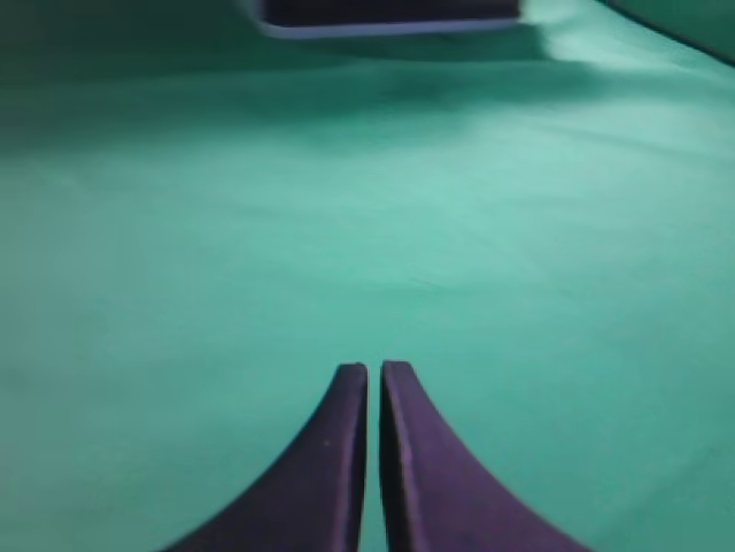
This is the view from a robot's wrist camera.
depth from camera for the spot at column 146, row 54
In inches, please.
17.9

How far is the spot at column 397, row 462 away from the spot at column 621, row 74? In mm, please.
641

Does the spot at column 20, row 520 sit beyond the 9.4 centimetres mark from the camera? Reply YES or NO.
YES

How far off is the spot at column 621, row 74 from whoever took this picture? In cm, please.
61.6

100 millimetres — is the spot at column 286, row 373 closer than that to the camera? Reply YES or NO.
NO

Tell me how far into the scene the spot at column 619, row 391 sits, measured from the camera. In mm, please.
284

